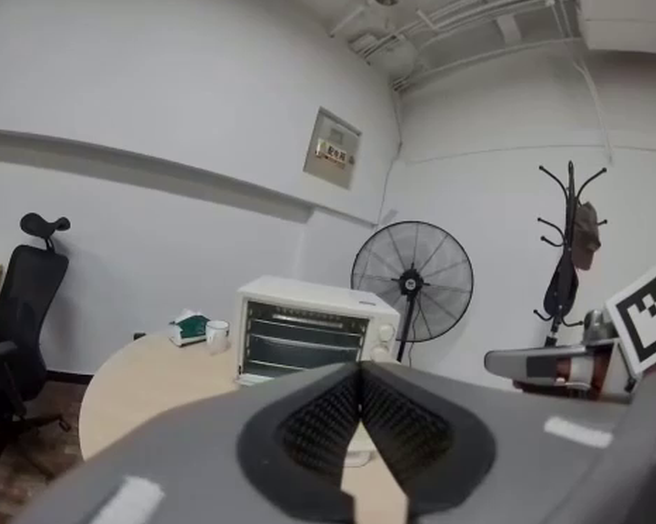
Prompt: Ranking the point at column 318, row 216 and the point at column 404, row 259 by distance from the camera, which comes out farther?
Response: the point at column 318, row 216

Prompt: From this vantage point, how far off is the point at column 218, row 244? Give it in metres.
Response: 1.31 m or so.

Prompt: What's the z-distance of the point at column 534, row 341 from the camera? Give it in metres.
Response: I'd say 0.90 m.

